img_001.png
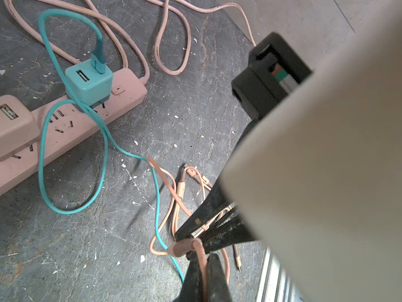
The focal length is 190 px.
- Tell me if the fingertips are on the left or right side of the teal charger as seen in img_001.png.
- Right.
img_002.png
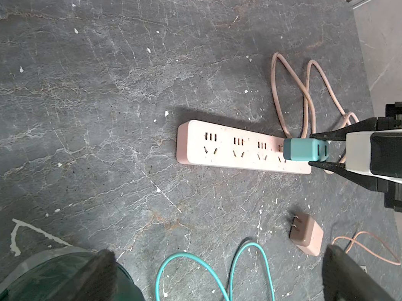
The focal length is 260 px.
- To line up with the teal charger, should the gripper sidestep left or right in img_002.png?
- Right.
